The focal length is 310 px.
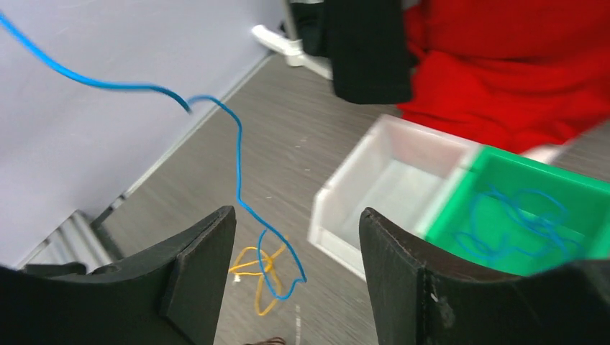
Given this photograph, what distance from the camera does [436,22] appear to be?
0.46m

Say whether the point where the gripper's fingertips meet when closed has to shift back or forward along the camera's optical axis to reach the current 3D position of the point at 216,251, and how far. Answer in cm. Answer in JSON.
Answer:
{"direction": "back", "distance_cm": 3.2}

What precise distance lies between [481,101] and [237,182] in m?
0.39

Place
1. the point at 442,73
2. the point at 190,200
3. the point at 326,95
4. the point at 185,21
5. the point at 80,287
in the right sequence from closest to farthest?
1. the point at 80,287
2. the point at 442,73
3. the point at 190,200
4. the point at 326,95
5. the point at 185,21

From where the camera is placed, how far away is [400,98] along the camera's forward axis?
32.7cm

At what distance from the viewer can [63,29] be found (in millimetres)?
506

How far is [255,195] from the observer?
1.613 feet

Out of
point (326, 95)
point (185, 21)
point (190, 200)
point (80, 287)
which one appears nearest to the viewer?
point (80, 287)

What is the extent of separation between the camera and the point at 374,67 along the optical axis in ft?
1.00

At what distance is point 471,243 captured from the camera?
1.123 feet

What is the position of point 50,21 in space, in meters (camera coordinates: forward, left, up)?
(0.492, 0.400, 0.248)

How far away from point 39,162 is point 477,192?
699 millimetres

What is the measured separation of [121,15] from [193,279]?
63.4 centimetres

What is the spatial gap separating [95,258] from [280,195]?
34.6 cm

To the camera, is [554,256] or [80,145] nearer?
[554,256]

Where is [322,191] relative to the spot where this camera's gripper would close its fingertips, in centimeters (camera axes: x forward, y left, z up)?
(20.8, -2.7, 0.1)

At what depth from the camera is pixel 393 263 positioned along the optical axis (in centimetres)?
9.6

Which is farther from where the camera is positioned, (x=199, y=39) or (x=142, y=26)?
(x=199, y=39)

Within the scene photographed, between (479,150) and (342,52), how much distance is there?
0.565 feet

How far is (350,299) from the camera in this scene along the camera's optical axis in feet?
1.16

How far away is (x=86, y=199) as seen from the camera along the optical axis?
2.075ft

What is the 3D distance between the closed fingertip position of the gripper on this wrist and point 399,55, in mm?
227

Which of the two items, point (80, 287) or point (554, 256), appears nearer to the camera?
point (80, 287)

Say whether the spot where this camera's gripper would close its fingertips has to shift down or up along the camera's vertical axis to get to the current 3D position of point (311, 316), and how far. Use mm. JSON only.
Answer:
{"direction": "down", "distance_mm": 144}

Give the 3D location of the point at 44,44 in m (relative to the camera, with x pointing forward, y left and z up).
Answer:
(0.497, 0.415, 0.214)

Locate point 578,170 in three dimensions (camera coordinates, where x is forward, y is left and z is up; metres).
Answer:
(0.350, -0.316, 0.007)

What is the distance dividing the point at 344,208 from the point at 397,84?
6.35 inches
